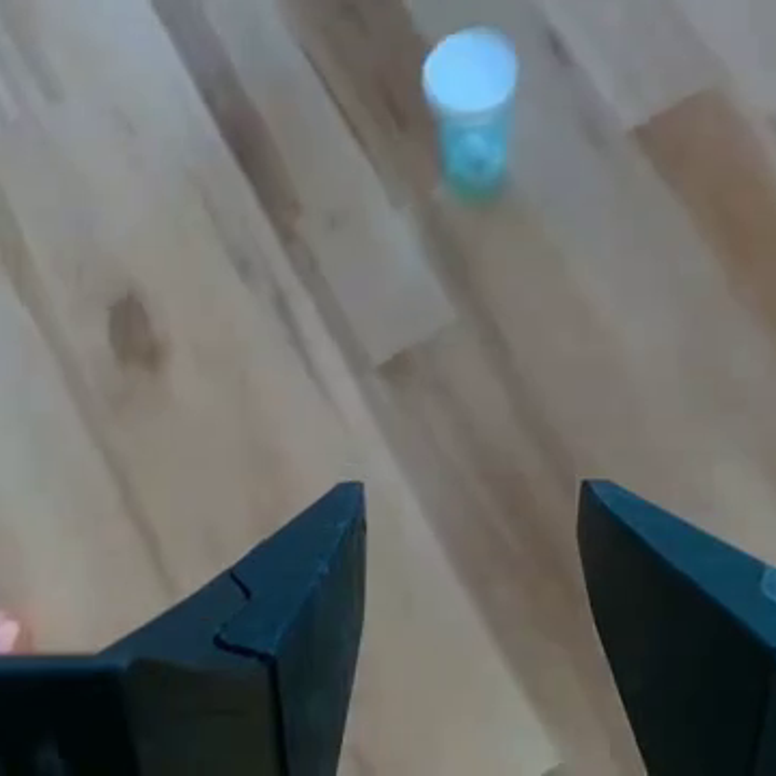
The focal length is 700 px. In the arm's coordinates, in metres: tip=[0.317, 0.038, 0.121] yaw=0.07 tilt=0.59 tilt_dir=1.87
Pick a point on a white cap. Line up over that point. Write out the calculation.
White cap: pixel (473, 61)
Going straight down, the gripper lands at: (505, 524)
Error right in the image ~ -0.004 m
Error up in the image ~ 0.130 m
Image right, in the arm's axes = (cos(yaw), sin(yaw)) = (cos(0.07), sin(0.07)) = (0.998, 0.070)
Image up, in the arm's axes = (-sin(yaw), cos(yaw)) = (-0.070, 0.998)
Move = error right * image right + error up * image up = -0.004 * (0.998, 0.070) + 0.130 * (-0.070, 0.998) = (-0.013, 0.129) m
Goal = tip + move = (0.317, 0.038) + (-0.013, 0.129) = (0.304, 0.167) m
Length of the move = sqrt((-0.013)**2 + 0.129**2) = 0.130 m
Lined up already (within 0.02 m)? 0.130 >= 0.02, so no
